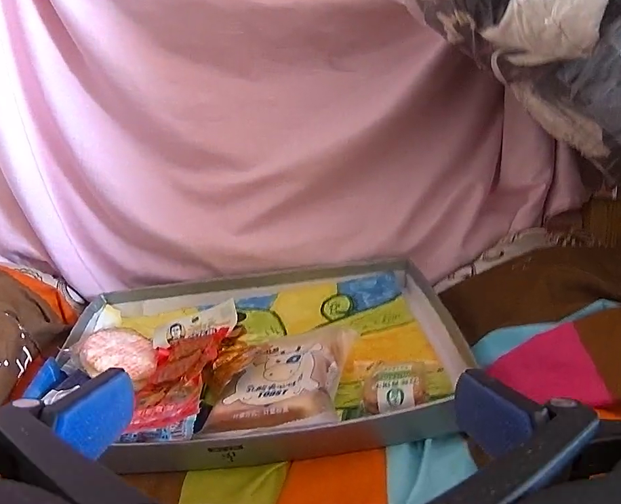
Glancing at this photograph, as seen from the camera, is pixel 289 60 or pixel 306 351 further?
pixel 289 60

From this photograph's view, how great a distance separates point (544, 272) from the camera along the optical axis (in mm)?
408

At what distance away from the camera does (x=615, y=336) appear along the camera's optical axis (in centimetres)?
31.2

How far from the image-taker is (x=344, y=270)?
1.799ft

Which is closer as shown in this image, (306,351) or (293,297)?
(306,351)

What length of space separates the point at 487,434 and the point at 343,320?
392 mm

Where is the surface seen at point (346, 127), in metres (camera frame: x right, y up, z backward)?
(0.041, 0.141, -0.556)

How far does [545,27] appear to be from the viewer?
333mm

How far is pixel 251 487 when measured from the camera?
0.307 m

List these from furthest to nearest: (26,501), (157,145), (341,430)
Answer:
(157,145) → (341,430) → (26,501)

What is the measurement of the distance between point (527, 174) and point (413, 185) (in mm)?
140

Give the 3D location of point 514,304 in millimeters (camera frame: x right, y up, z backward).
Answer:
(172, -44, -398)

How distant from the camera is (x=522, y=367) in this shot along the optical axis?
331mm

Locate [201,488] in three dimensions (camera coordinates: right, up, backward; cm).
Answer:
(-7.3, -16.2, -31.1)

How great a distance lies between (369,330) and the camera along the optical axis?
0.477 metres

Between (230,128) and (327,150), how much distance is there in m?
0.117

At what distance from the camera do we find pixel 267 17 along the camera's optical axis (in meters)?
0.549

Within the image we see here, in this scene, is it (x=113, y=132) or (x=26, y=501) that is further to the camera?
(x=113, y=132)

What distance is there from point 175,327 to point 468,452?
0.275 m

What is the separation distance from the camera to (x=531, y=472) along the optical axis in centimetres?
6.6

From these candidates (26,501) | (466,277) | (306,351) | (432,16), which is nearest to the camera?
(26,501)

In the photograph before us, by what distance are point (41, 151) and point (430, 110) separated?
48.3 centimetres

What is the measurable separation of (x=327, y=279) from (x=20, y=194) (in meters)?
0.381
